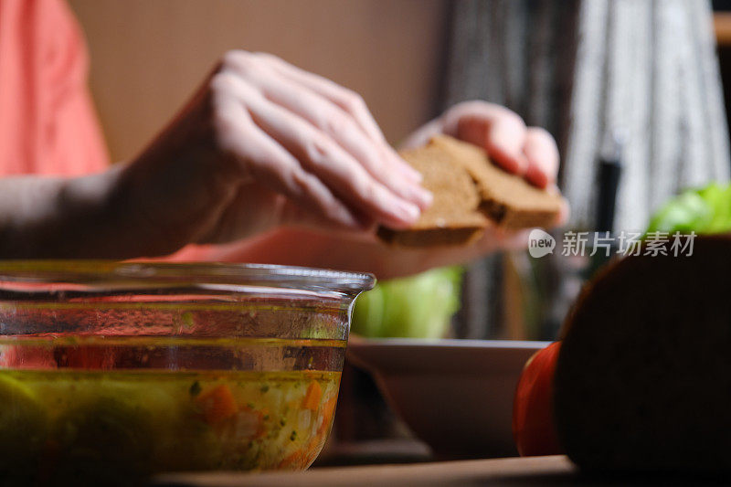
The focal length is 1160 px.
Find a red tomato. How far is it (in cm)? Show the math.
Position in the image: (536, 405)
Endpoints: (533, 455), (541, 350)
Size in pixels = √((541 - 533)² + (455 - 350)²) = 105 px
Actual size ≈ 5.3 cm
Distance from the camera = focal length × actual size / size in pixels = 1160 × 5.3 / 105 = 58.6 cm
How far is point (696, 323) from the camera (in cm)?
47.2
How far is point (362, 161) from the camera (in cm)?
85.6
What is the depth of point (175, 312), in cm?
53.5
